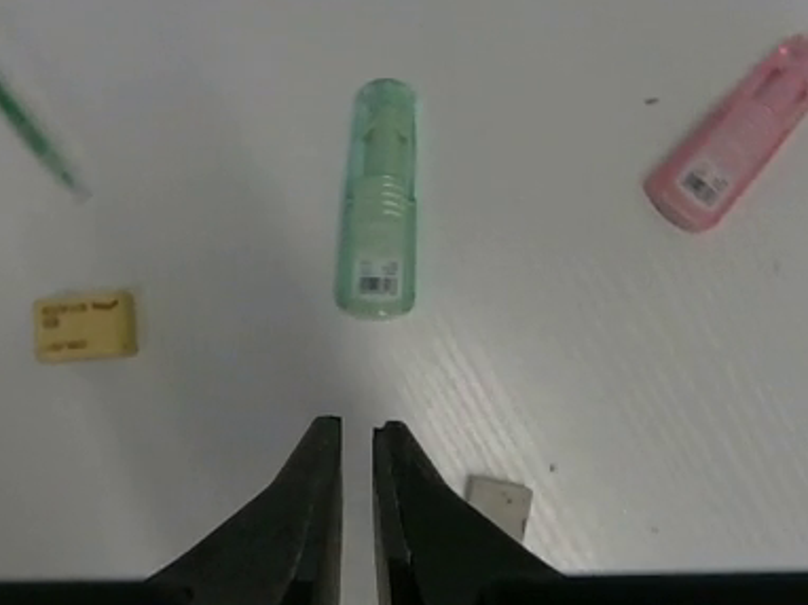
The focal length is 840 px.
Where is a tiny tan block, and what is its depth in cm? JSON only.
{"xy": [81, 326], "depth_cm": 28.5}
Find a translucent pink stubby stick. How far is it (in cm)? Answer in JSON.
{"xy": [715, 166], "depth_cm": 28.7}
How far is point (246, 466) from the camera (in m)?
0.290
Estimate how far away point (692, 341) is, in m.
0.293
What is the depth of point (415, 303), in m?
0.295
